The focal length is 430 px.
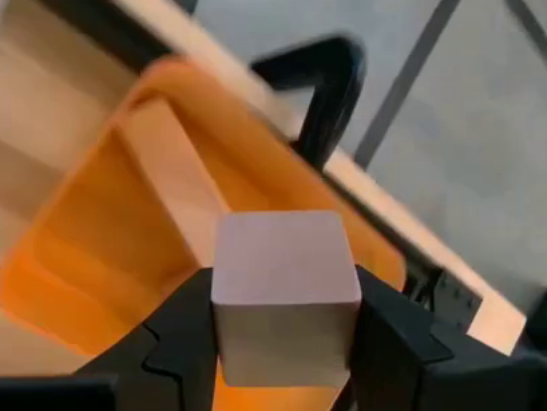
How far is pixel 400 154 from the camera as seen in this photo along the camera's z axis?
1.559 m

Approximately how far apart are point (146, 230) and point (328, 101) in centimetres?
13.0

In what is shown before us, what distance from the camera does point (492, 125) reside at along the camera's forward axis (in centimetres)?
180.1

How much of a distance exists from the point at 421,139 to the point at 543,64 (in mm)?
782

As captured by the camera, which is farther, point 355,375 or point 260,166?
point 260,166

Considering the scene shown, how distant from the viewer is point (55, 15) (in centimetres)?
21.0

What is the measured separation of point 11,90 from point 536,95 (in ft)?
7.115

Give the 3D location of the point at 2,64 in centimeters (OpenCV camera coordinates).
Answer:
(-13.3, -6.9, 20.1)

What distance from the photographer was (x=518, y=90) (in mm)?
1865

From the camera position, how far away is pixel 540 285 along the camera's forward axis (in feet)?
6.854

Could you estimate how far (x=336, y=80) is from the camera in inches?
10.25

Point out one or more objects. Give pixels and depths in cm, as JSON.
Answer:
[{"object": "tan cube", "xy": [282, 297], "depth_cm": 9.0}, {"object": "orange bin", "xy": [134, 264], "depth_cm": 24.6}]

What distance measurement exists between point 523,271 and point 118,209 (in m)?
2.154

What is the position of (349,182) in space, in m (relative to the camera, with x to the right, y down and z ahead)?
(0.053, -0.016, 0.313)

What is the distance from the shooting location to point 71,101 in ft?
0.719

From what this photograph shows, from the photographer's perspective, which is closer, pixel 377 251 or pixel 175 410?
pixel 175 410

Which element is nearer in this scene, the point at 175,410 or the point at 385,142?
the point at 175,410

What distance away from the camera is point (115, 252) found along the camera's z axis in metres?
0.239
